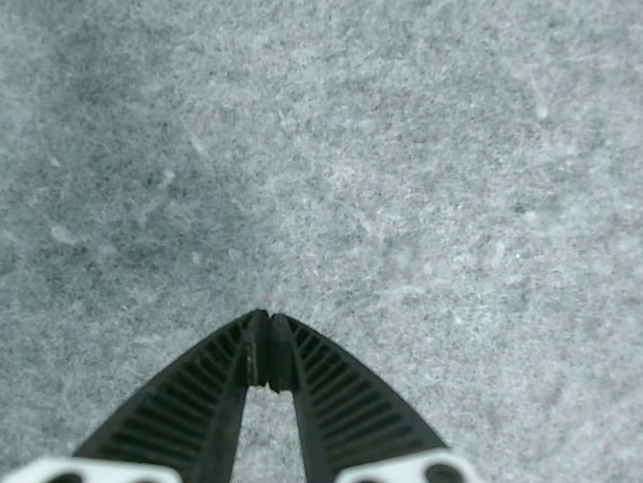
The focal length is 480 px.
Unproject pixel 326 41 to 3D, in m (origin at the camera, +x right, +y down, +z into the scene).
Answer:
(0.002, -0.064, 0.152)

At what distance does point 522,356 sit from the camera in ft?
0.51

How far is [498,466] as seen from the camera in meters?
0.16

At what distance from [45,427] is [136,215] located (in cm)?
8.4

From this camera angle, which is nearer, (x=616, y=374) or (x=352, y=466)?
(x=352, y=466)

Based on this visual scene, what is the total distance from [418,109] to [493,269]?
0.06 metres

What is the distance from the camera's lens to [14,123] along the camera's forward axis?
0.523ft

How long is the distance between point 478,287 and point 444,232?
0.068 ft

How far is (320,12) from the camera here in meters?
0.15

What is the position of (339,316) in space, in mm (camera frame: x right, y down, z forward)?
(6, 25, 158)

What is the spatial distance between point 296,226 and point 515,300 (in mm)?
74

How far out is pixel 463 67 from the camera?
0.15 meters

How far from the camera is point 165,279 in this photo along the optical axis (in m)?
0.16

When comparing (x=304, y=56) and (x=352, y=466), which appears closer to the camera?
(x=352, y=466)

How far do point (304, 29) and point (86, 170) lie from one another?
86 millimetres

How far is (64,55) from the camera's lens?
159 millimetres

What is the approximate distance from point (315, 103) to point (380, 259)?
55 millimetres

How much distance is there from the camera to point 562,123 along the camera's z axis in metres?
0.15

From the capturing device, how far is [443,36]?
0.15 meters

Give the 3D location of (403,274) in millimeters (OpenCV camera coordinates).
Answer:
(27, 11, 155)
